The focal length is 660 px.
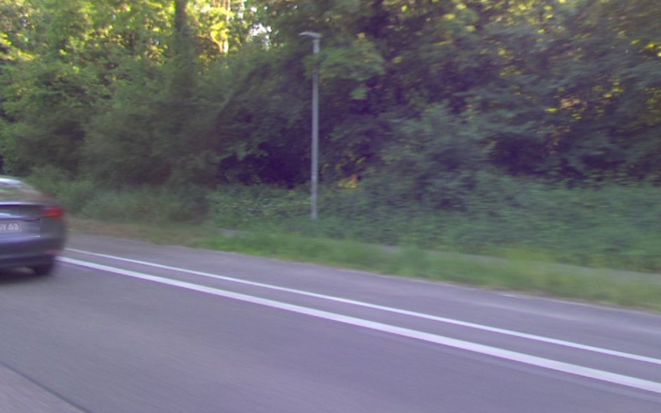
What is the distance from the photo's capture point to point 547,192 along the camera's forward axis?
53.2 ft

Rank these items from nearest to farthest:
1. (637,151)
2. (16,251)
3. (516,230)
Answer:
(16,251) < (516,230) < (637,151)

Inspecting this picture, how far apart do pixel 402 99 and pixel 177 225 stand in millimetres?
12393

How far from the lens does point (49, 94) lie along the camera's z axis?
126 ft

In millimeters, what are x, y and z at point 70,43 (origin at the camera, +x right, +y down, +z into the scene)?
(-14550, -9016, 39010)

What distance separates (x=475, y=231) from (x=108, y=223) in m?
7.99

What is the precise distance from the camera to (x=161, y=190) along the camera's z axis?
46.0 feet

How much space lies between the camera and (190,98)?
23.8m

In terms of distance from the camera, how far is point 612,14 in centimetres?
1773

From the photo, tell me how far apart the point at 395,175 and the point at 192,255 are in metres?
6.43

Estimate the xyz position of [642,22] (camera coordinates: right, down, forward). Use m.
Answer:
(9.11, -5.21, 18.12)

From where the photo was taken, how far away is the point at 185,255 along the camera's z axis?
43.4 feet

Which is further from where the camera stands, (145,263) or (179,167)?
(179,167)

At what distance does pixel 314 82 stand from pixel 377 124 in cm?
297

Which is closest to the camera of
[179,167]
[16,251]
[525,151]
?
[16,251]

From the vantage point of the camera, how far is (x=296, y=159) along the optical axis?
24.8m

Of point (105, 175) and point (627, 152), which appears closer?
point (105, 175)

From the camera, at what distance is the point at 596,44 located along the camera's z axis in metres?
17.1

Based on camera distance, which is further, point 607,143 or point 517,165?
point 517,165

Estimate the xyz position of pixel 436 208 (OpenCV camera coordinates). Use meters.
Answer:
(2.52, 0.06, 15.54)

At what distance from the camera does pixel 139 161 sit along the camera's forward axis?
13736 millimetres

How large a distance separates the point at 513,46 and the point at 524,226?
6902 millimetres

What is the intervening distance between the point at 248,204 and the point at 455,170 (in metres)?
8.02
